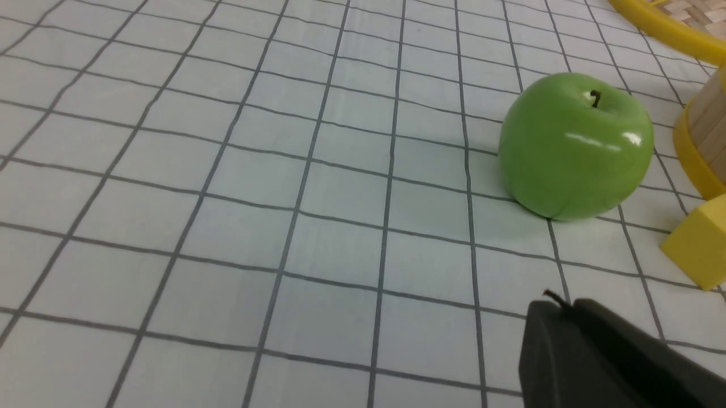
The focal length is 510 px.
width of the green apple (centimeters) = 7.6
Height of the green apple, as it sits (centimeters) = 7.0
